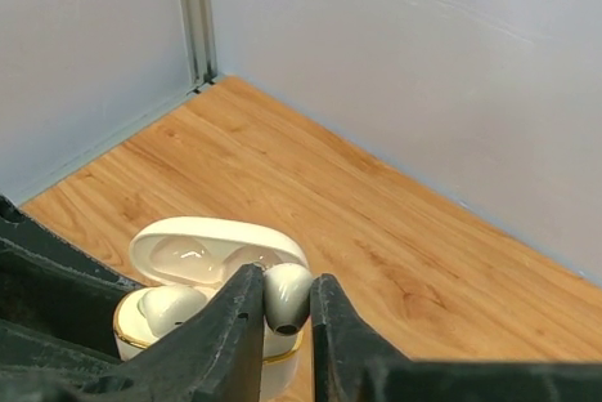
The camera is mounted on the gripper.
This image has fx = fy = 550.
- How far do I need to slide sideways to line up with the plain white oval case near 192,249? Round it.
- Left 0.03 m.
